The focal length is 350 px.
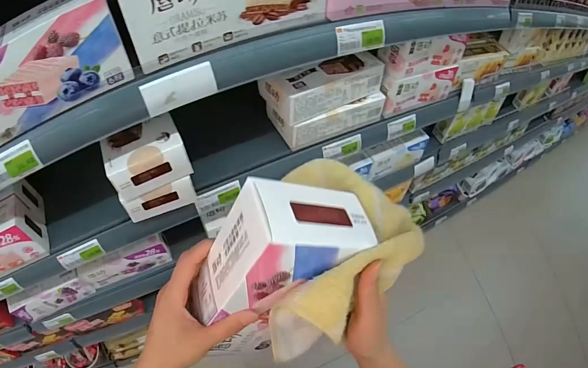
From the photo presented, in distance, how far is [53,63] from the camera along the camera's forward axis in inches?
10.04

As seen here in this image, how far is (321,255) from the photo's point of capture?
0.250m

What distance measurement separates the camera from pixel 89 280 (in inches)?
23.72

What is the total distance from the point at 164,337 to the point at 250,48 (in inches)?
12.48

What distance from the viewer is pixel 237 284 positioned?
0.253 metres

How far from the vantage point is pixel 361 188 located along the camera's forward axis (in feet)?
1.036

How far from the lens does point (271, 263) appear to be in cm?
24.1

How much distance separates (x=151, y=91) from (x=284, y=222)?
21.2 cm

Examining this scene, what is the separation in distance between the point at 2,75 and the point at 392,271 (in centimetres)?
38.7

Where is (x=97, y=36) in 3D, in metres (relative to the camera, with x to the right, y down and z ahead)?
(-0.172, -0.146, 0.267)

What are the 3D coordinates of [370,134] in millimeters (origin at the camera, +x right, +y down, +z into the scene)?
(148, -94, 651)

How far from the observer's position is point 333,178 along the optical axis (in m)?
0.327

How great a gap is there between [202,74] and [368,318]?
0.953 feet

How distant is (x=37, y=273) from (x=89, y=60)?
40.0 cm

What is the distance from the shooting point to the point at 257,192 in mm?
249

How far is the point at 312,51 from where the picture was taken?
1.365 feet

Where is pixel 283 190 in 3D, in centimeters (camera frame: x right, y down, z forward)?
(-0.8, 0.5, 26.0)

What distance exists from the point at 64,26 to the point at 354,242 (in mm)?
308
